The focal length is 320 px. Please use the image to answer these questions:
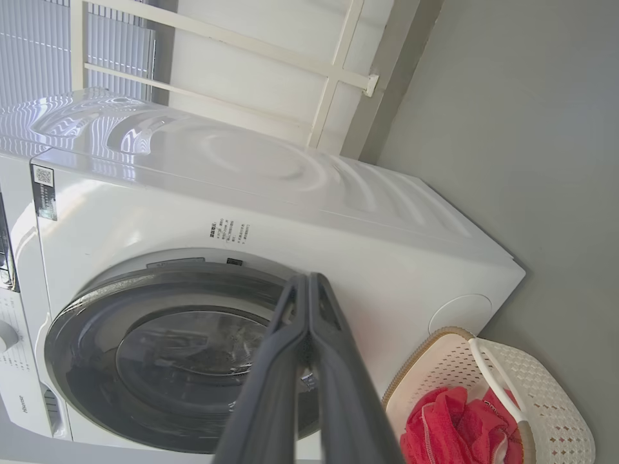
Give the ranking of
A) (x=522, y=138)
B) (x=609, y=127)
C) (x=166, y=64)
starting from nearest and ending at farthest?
(x=609, y=127) < (x=522, y=138) < (x=166, y=64)

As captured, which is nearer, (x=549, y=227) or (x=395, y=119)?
(x=549, y=227)

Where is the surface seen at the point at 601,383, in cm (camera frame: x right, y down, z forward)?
(35.0, 18.1, 37.2)

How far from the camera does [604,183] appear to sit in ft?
1.375

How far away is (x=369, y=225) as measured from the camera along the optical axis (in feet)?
1.420

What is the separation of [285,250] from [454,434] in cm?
33.0

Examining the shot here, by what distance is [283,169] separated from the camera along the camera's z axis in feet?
1.698

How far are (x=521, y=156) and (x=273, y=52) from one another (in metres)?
0.745

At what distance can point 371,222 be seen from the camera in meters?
0.443

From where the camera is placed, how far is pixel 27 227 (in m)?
0.347

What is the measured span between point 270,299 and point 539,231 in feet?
1.415

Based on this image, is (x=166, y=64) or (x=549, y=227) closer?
(x=549, y=227)

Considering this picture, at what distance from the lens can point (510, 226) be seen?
55.0 cm

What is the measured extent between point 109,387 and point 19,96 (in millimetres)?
1076

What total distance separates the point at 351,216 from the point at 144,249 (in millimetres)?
270

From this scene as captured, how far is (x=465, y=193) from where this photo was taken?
68.0 cm

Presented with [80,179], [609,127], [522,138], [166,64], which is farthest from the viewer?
[166,64]

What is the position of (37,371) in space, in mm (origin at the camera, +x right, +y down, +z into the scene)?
(-428, 220, 465)

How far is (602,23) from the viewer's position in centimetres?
45.7

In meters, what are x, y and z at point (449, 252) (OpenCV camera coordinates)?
(0.192, 0.029, 0.439)

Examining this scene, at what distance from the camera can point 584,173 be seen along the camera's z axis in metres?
0.447

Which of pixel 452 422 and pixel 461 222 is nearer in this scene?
pixel 452 422

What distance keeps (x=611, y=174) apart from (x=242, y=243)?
487 millimetres
